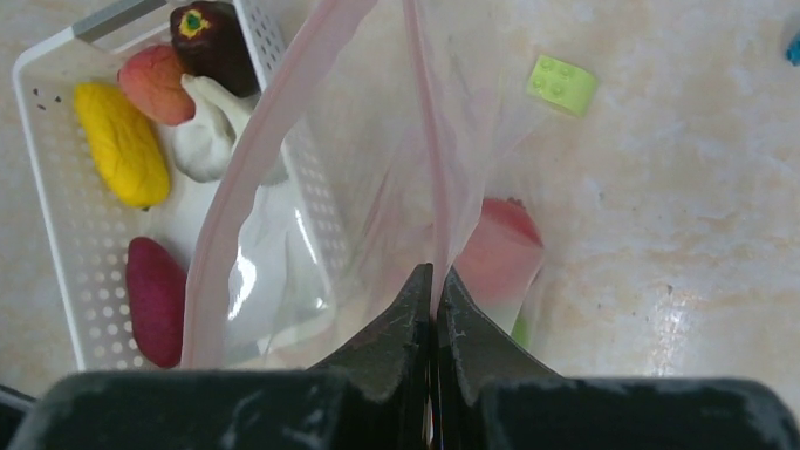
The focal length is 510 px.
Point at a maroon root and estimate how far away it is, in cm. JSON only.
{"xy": [158, 300], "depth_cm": 40.7}
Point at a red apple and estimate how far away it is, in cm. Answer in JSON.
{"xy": [500, 251], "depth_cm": 38.6}
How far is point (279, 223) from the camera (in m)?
0.442
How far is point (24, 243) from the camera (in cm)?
49.5
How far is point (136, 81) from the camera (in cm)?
40.7
